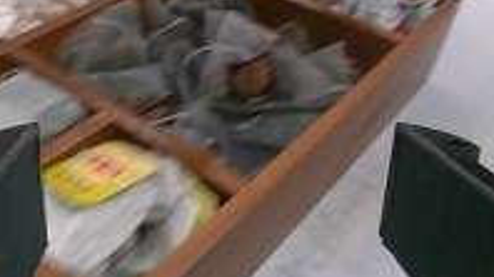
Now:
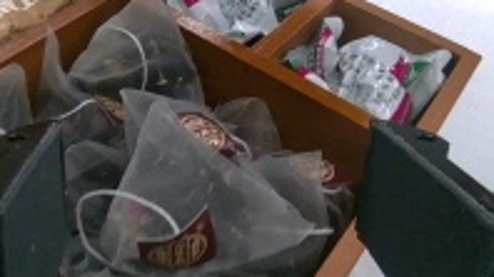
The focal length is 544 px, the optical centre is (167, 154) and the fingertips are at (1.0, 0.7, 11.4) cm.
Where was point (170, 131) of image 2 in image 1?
[240, 29]
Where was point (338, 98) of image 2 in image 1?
[354, 19]
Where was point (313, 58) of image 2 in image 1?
out of view
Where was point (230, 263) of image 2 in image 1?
[283, 102]
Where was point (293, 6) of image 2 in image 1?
out of view
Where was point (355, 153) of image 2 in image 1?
[369, 50]
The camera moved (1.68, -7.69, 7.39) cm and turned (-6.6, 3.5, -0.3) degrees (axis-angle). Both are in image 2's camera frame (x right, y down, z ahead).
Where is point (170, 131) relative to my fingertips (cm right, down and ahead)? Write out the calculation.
In image 1: (240, 29)
Lens distortion: small
Without the rotation = (240, 29) rotated by (6.6, -3.5, 0.3) degrees = (209, -38)
Shift in y = -38 − 131 = -169 px
Pixels from centre = -38 − 154 = -192 px
Depth = (focal length × move down − pixels from centre × move ahead) / shift = (544 × (-7.69) − (-192) × 7.39) / (-169) = (-4183.36 − (-1418.88)) / (-169) = -2764.48 / (-169) = 16.4 cm
Right of the camera = (x − centre x) × depth / focal length = (170 − 167) × 16.4 / 544 = 0.1 cm
Down from the camera = (y − centre y) × depth / focal length = (131 − 154) × 16.4 / 544 = -0.7 cm
From the fingertips = (right, down, depth) − fingertips = (0.1, -0.7, 16.4) − (1.0, 0.7, 11.4) = (-0.9, -1.4, 5.0) cm
Between the fingers? no
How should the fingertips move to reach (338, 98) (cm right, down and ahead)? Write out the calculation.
In image 1: (354, 19)
Lens distortion: small
Without the rotation = (354, 19) rotated by (6.6, -3.5, 0.3) degrees = (324, -46)
Shift in y = -46 − 98 = -144 px
Pixels from centre = -46 − 154 = -200 px
Depth = (focal length × move down − pixels from centre × move ahead) / shift = (544 × (-7.69) − (-200) × 7.39) / (-144) = (-4183.36 − (-1478)) / (-144) = -2705.36 / (-144) = 18.8 cm
Right of the camera = (x − centre x) × depth / focal length = (338 − 167) × 18.8 / 544 = 5.9 cm
Down from the camera = (y − centre y) × depth / focal length = (98 − 154) × 18.8 / 544 = -1.9 cm
From the fingertips = (right, down, depth) − fingertips = (5.9, -1.9, 18.8) − (1.0, 0.7, 11.4) = (4.9, -2.6, 7.4) cm
Between the fingers? no
